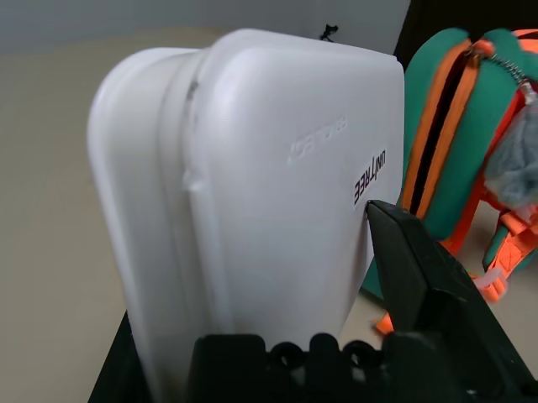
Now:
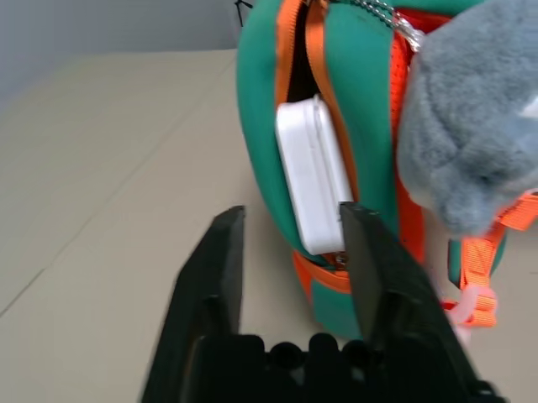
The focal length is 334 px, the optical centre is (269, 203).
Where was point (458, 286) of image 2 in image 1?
[485, 268]
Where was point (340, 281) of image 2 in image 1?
hidden
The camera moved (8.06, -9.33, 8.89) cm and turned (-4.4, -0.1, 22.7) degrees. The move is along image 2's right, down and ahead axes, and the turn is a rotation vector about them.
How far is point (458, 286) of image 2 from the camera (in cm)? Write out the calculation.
Same point in image 1: (485, 268)
Lens distortion: small
Corrected for the turn = (485, 268) rotated by (4.4, 0.1, -22.7) degrees = (489, 154)
Disparity in y = 154 - 286 = -132 px
Pixels from centre = 154 - 203 = -49 px
Depth = (focal length * move down - pixels from centre * move ahead) / disparity = (334 * (-9.33) - (-49) * 8.89) / (-132) = (-3116.22 - (-435.61)) / (-132) = -2680.61 / (-132) = 20.3 cm
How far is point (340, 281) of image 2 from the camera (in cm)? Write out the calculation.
Same point in image 1: hidden, so can't triangulate
Depth by eye ~ 21.0 cm
